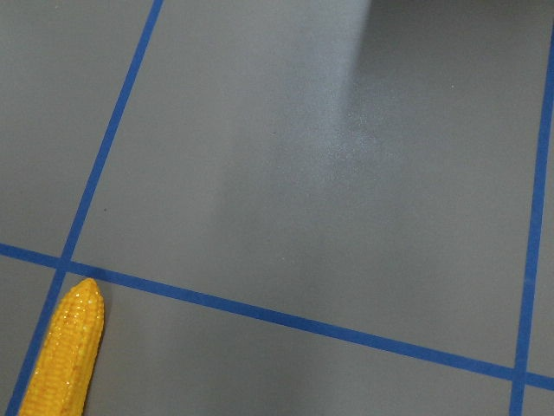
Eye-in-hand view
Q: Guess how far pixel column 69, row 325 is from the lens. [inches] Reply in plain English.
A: Along the camera's viewing axis, pixel column 69, row 325 is 12.4 inches out.
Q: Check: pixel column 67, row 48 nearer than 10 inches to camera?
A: No
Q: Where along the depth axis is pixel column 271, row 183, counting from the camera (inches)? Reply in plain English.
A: Pixel column 271, row 183 has a depth from the camera of 14.6 inches.
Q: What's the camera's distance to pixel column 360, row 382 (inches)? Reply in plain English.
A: Pixel column 360, row 382 lies at roughly 13.0 inches from the camera.
